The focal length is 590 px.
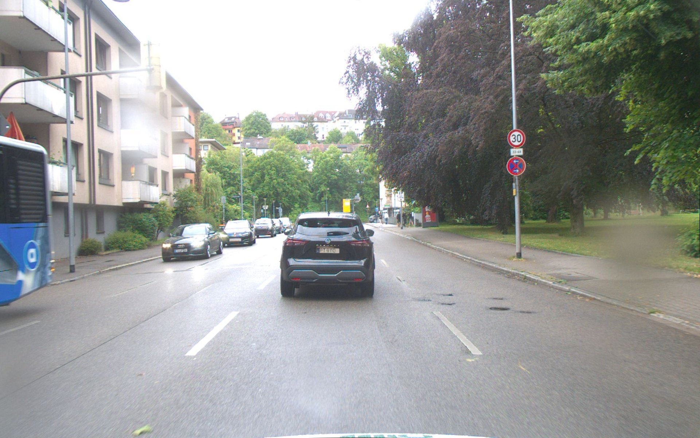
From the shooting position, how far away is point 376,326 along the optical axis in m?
8.45

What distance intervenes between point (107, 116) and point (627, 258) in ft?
87.3

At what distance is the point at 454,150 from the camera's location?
32678mm

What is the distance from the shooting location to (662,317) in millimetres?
8804

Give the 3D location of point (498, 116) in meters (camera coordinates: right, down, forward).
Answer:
(6.89, -4.53, 28.46)

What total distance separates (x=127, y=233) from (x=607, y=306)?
27.9 metres

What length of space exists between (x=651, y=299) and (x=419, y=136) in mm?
29821

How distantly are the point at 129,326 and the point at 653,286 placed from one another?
9.65 m

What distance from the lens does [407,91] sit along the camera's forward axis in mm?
44706

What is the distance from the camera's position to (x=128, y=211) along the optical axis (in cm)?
3511

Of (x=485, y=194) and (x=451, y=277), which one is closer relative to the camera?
(x=451, y=277)

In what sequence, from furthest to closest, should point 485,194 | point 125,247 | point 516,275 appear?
point 485,194 → point 125,247 → point 516,275

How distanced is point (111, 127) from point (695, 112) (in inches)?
1079

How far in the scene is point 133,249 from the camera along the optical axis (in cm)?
3132

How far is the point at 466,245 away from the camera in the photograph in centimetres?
2777

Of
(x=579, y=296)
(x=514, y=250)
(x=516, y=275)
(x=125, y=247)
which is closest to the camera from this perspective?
(x=579, y=296)

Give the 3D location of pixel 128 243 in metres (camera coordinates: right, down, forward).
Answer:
(-11.96, 1.41, 31.01)

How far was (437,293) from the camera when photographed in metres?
12.0

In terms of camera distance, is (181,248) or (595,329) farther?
(181,248)

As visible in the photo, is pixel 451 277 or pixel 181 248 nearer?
pixel 451 277

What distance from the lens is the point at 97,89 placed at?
96.0ft

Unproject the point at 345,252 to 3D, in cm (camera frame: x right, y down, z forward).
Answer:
(-19, 64, 1051)

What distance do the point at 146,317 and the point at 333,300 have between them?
325cm
